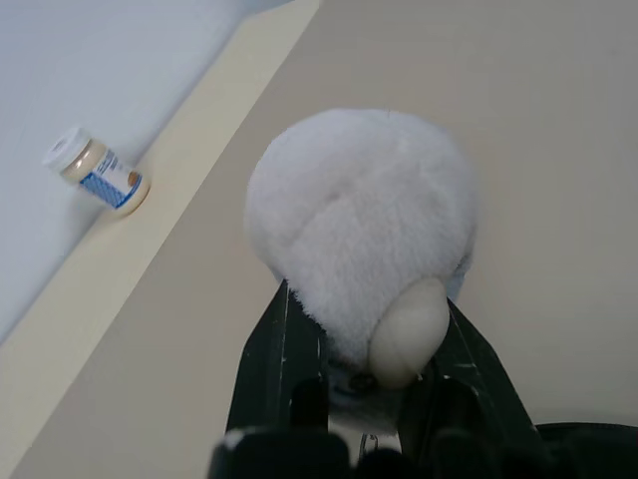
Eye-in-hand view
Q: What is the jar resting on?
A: The jar is on a pale cream ledge or strip next to a light-coloured wall.
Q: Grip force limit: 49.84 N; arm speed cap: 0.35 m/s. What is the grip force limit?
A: The grip force limit is 49.84 N.
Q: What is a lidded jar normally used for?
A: It is normally used for storing food or other contents.
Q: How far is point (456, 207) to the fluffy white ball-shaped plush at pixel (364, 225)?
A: Going straight from point (456, 207) to the fluffy white ball-shaped plush at pixel (364, 225) covers 0.7 in.
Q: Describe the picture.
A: A dark gripper holds a fluffy white plush item with a smooth pale oval part, while a small jar with a white lid stands in the background.
